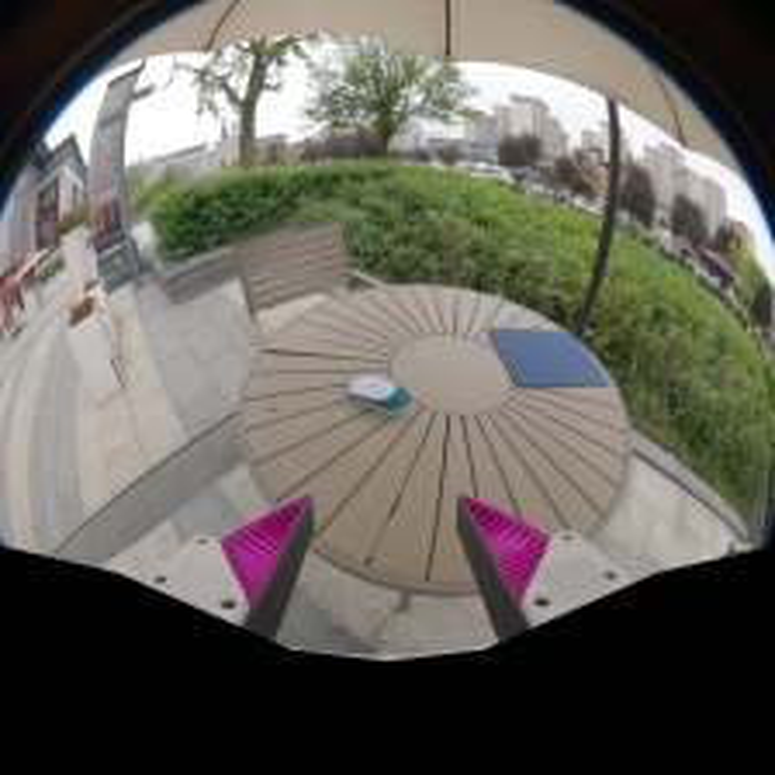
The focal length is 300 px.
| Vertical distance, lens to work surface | 36 centimeters |
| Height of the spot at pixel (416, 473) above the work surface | 0 centimeters |
